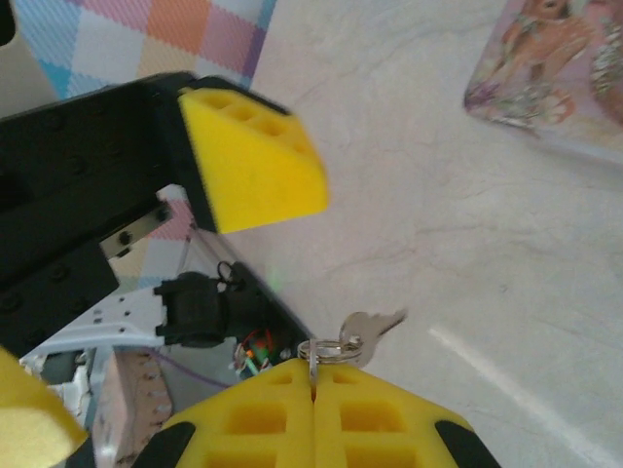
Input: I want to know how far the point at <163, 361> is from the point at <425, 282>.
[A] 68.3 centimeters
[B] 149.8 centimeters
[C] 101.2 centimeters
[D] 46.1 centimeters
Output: A
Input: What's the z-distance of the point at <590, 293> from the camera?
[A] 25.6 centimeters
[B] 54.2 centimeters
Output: A
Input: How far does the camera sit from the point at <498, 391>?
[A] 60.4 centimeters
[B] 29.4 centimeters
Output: B
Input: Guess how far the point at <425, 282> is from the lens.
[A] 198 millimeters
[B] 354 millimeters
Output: B
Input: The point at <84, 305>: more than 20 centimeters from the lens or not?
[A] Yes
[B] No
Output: B
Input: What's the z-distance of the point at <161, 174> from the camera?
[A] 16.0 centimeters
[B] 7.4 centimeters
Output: A
